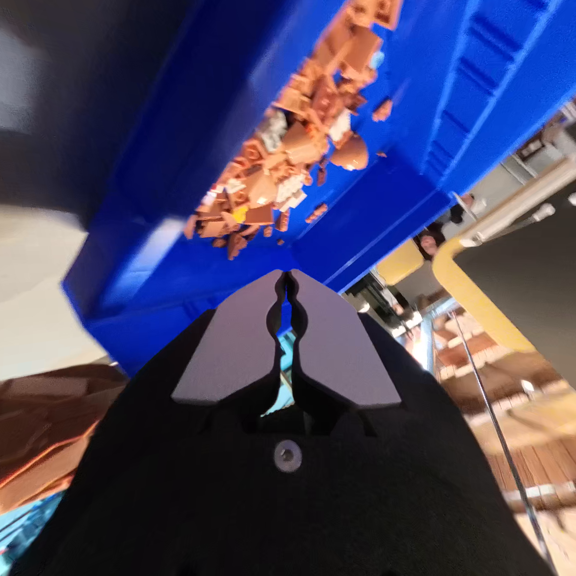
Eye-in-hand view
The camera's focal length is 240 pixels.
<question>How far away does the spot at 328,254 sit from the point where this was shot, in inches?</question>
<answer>Depth: 13.5 in.</answer>
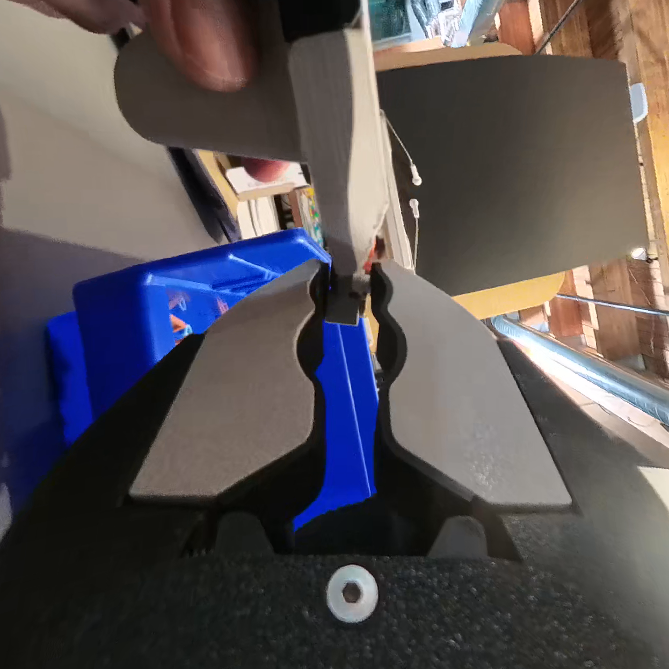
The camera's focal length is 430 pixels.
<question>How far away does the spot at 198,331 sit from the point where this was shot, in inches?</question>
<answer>Depth: 11.2 in.</answer>
